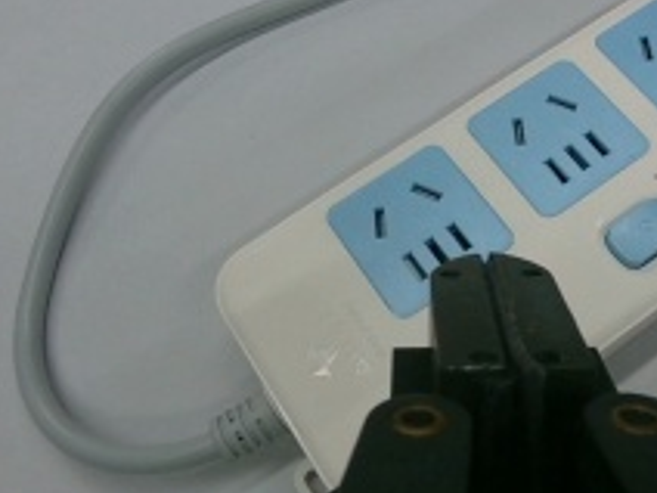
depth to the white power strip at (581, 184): 16 centimeters
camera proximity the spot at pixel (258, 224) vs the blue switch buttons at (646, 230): the blue switch buttons at (646, 230)
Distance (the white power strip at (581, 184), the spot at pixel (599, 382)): 9 centimeters
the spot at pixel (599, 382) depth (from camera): 8 centimeters
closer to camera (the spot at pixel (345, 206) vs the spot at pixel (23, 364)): the spot at pixel (345, 206)
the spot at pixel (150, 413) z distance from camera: 19 centimeters
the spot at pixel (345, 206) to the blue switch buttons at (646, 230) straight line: 7 centimeters
